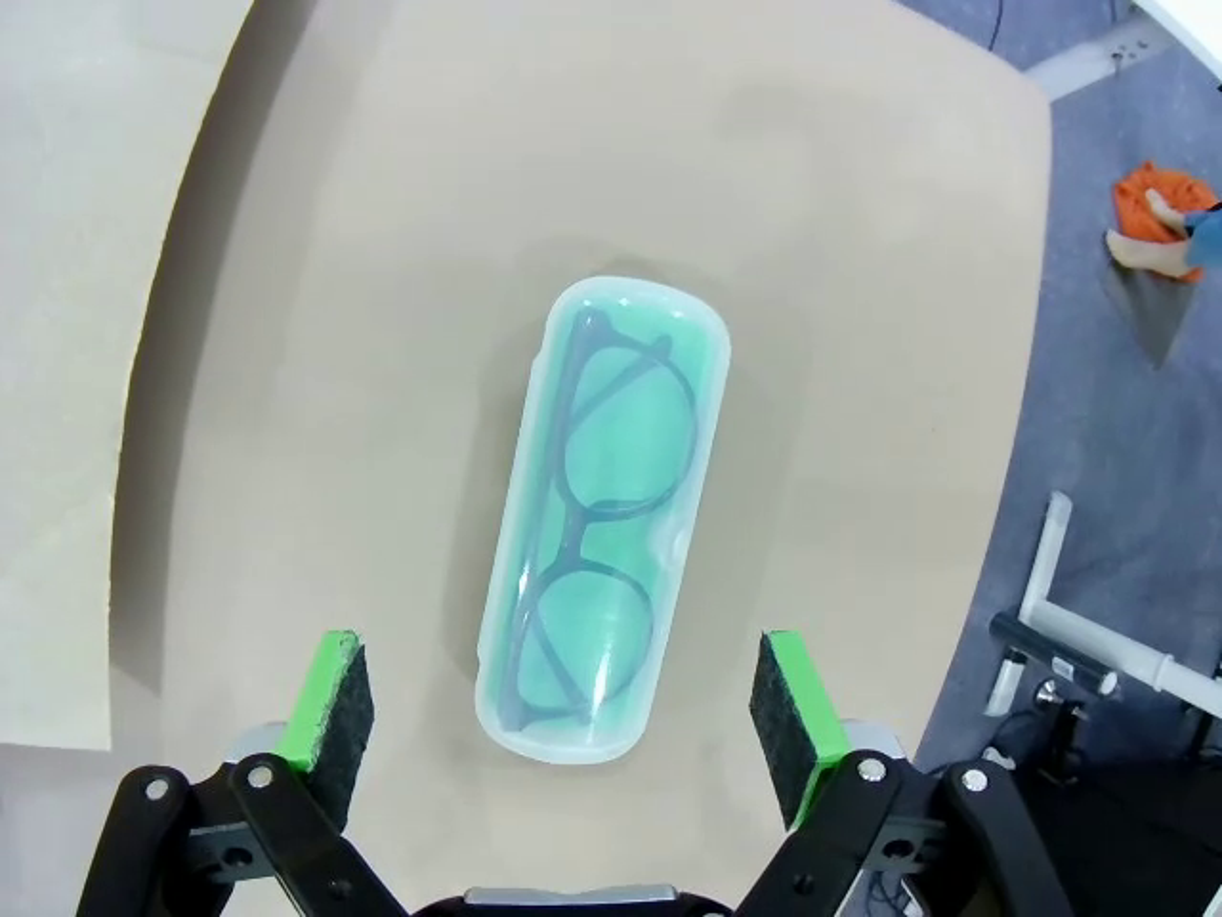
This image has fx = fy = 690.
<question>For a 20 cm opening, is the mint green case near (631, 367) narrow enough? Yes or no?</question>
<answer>Yes.</answer>
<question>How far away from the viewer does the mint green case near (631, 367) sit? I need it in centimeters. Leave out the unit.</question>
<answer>22</answer>
